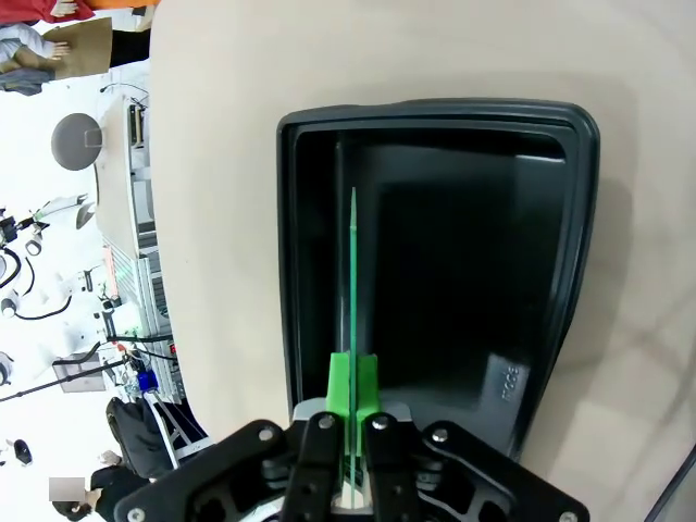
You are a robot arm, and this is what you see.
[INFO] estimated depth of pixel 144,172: 126.6 centimetres
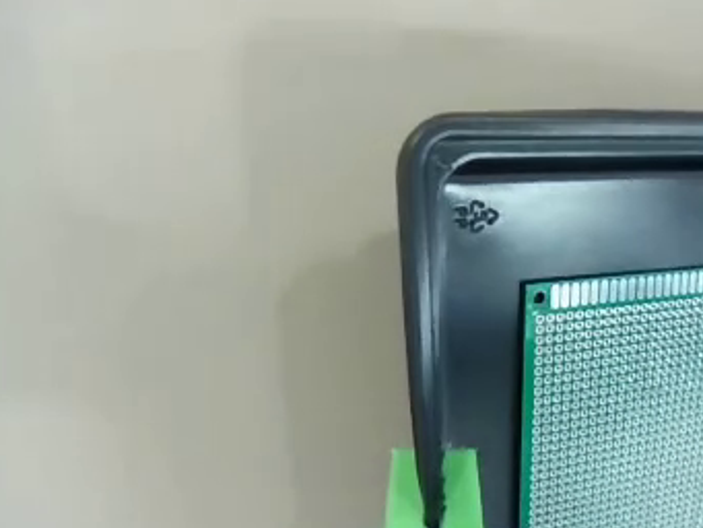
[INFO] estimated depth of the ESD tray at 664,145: 12.9 centimetres
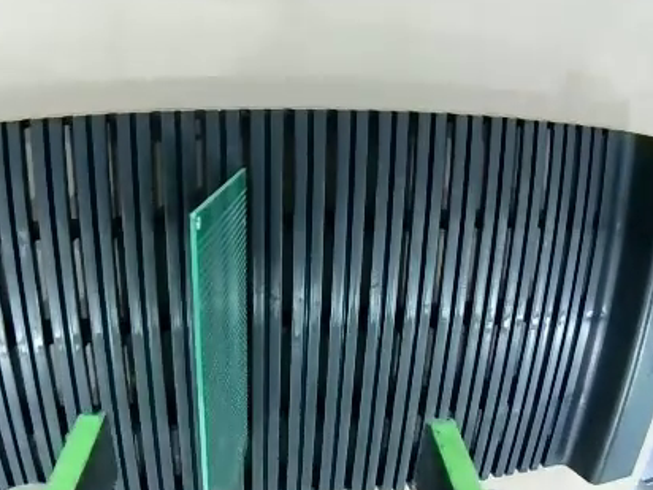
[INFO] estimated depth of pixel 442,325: 23.8 centimetres
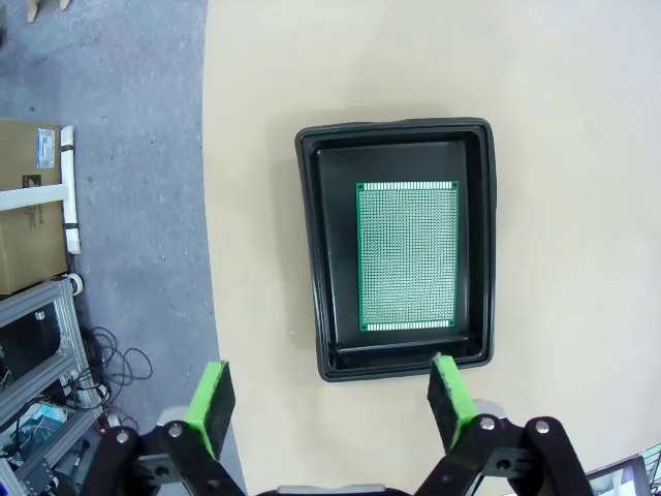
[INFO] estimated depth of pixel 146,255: 119.6 centimetres
